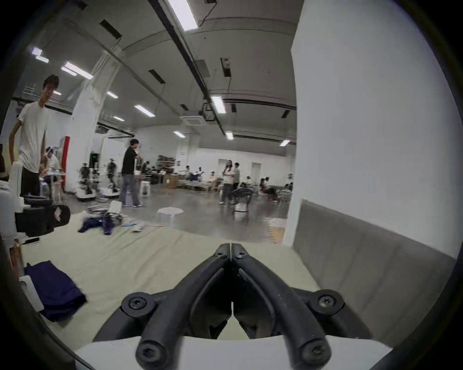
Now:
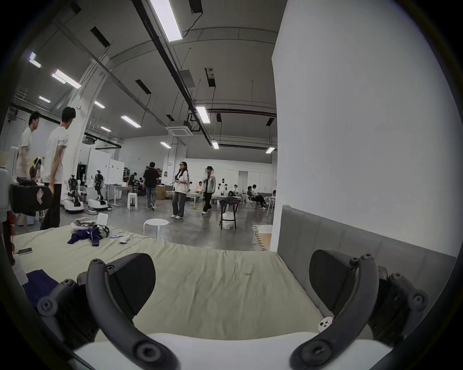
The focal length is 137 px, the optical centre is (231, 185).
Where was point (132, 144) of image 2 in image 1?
[145, 133]
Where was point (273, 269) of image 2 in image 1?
[289, 263]
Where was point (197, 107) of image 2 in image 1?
[213, 96]
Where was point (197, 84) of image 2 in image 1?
[212, 74]
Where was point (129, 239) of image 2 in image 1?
[142, 228]
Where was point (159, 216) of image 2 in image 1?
[172, 205]
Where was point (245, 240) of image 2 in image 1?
[256, 232]
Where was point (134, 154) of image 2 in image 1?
[147, 143]
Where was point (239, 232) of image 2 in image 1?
[251, 224]
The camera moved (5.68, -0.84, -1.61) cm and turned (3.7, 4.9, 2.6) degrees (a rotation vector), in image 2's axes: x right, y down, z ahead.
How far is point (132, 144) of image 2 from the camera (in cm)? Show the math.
Match in image 1: (145, 133)
Lens distortion: too large to triangulate
Depth ≈ 904.9 cm
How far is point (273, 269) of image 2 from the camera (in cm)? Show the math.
Match in image 1: (289, 263)
Lens distortion: too large to triangulate
Depth ≈ 73.1 cm
